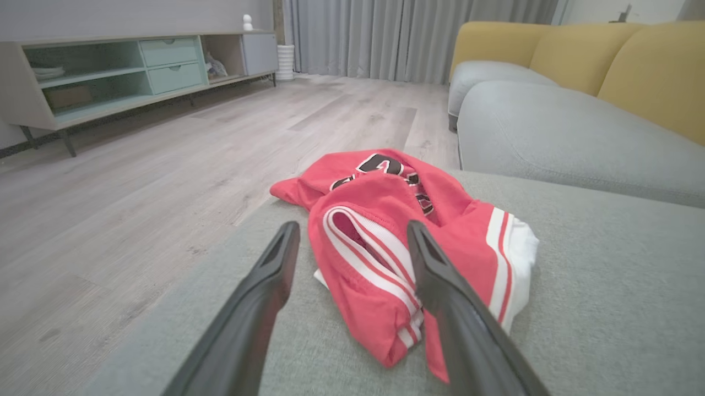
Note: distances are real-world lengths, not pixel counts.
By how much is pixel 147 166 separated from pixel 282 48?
7.414ft

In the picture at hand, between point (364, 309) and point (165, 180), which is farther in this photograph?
point (165, 180)

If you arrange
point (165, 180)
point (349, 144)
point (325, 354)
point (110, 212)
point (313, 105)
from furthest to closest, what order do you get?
point (313, 105) > point (349, 144) > point (165, 180) > point (110, 212) > point (325, 354)

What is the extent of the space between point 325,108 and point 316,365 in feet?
7.294

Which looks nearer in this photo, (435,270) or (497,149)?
(435,270)

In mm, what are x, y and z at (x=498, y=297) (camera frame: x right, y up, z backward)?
(86, -52, -157)

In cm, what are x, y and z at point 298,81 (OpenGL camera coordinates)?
(-64.4, 153.1, -317.6)

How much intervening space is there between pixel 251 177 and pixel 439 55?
3.080m

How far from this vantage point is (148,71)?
153.2 cm

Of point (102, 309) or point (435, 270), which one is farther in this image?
point (102, 309)

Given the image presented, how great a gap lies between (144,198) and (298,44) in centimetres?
336.3

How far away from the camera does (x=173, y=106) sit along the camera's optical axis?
207.7cm

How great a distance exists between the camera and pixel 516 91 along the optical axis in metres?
1.058

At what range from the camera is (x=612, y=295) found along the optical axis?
0.201 m

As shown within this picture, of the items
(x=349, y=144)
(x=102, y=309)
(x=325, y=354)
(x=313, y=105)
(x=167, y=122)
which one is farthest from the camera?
(x=313, y=105)

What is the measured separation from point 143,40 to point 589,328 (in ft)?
6.962

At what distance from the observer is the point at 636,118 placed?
2.712 feet

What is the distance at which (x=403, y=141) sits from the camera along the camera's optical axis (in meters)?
1.582

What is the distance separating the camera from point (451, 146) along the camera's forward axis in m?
1.544

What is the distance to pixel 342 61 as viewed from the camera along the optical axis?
3544mm

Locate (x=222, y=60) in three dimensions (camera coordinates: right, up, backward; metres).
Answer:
(-1.142, 1.308, -2.305)

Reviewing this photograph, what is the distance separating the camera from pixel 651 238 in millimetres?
261

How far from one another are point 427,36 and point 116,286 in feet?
12.066
